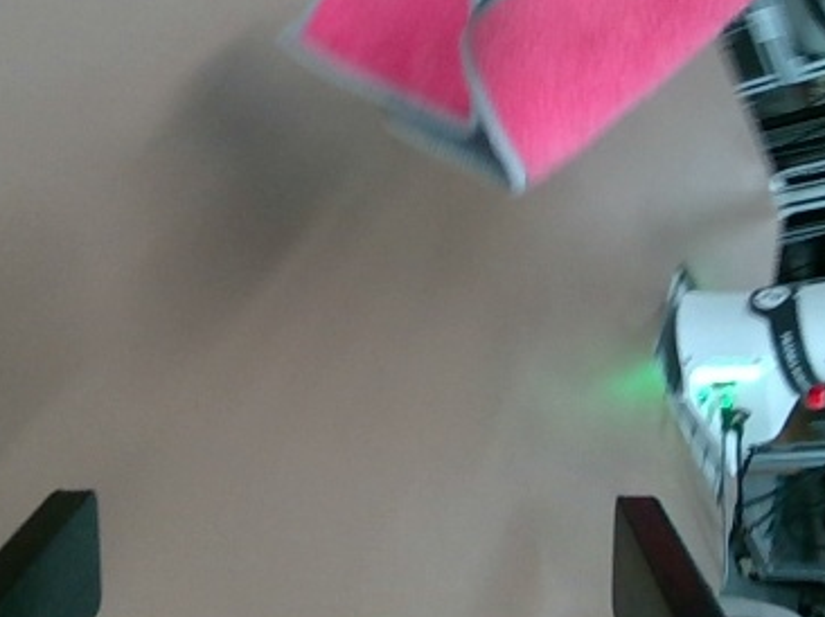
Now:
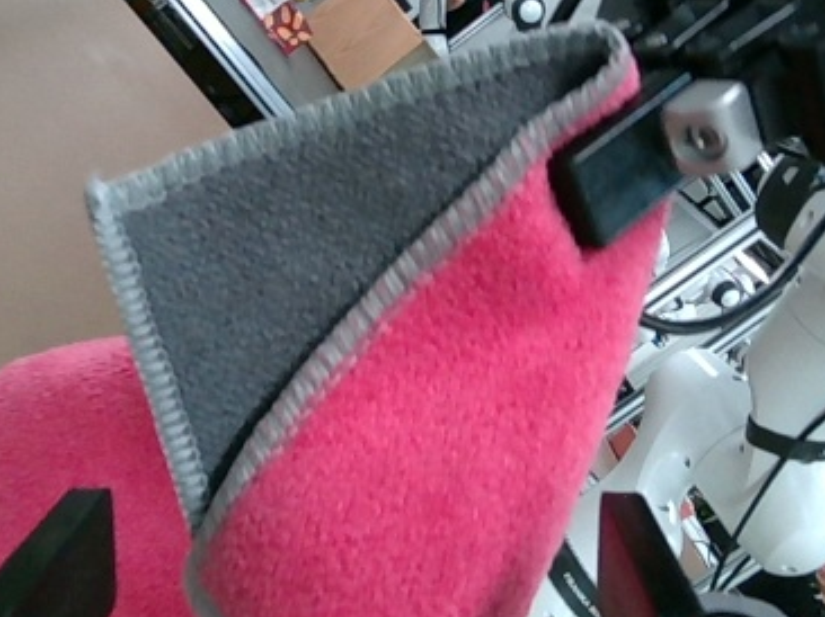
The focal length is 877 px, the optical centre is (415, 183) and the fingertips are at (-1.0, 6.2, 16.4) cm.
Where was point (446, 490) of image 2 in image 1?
[596, 35]
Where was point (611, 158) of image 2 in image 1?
out of view
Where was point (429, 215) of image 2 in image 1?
out of view
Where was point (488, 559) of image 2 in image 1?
[603, 75]
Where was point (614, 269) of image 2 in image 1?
out of view
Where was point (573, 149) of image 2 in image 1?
out of view
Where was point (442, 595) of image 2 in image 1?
[572, 80]
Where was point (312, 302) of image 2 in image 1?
out of view
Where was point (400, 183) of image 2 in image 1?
out of view
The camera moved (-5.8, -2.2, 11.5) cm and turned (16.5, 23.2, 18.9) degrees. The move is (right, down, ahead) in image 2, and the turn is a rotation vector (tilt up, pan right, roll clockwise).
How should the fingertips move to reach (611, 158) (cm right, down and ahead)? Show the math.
Same point in image 1: out of view, so can't triangulate
Estimated depth ≈ 15.5 cm
Right of the camera = (x - centre x) × depth / focal length = (611 - 415) × 15.5 / 877 = 3.5 cm
Down from the camera = (y - centre y) × depth / focal length = (158 - 183) × 15.5 / 877 = -0.4 cm
From the fingertips = (right, down, depth) - fingertips = (3.5, -0.4, 15.5) - (-1.0, 6.2, 16.4) = (4.5, -6.6, -0.9) cm
Between the fingers? no
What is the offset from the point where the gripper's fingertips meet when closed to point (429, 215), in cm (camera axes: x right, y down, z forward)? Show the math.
Same point in image 1: out of view, so can't triangulate
Estimated depth ≈ 14.9 cm
Right of the camera = (x - centre x) × depth / focal length = (429 - 415) × 14.9 / 877 = 0.2 cm
Down from the camera = (y - centre y) × depth / focal length = (215 - 183) × 14.9 / 877 = 0.5 cm
From the fingertips = (right, down, depth) - fingertips = (0.2, 0.5, 14.9) - (-1.0, 6.2, 16.4) = (1.2, -5.7, -1.5) cm
Between the fingers? no
